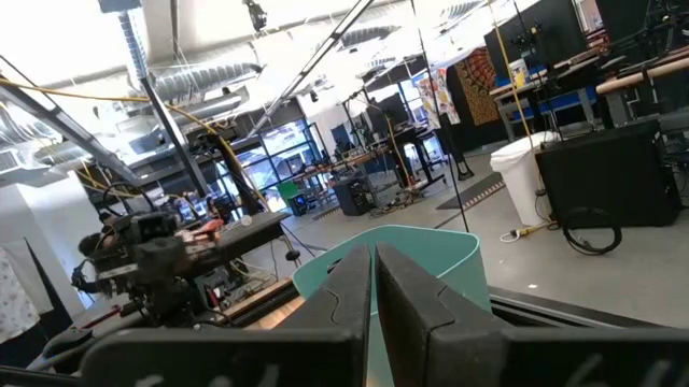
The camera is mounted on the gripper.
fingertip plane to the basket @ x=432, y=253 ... 328 millimetres
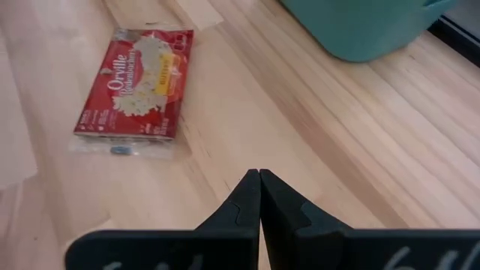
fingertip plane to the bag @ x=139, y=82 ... 184 millimetres
